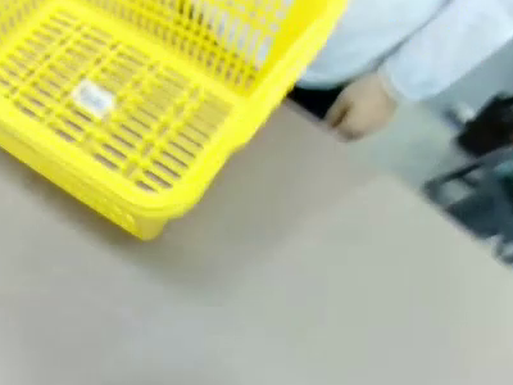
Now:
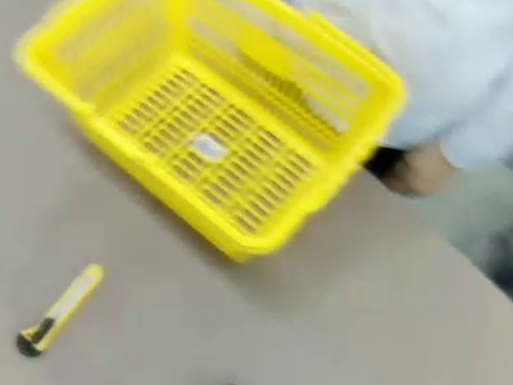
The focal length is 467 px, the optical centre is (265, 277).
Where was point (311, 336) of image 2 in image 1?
[250, 323]
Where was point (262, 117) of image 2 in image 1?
[160, 52]
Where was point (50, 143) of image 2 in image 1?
out of view
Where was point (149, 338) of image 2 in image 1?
[43, 353]
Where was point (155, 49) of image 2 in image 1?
out of view
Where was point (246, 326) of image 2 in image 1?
[166, 321]
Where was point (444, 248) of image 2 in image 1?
[400, 193]
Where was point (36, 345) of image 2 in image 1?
out of view
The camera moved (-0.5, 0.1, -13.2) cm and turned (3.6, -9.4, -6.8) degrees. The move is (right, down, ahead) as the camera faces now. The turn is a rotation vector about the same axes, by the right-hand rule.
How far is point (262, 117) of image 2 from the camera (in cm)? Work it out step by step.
Same point in image 1: (160, 52)
Lens distortion: too large to triangulate
Depth by eye ≈ 61.8 cm
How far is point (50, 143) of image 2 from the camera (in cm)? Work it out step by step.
Same point in image 1: out of view, so can't triangulate
Depth by eye ≈ 58.3 cm
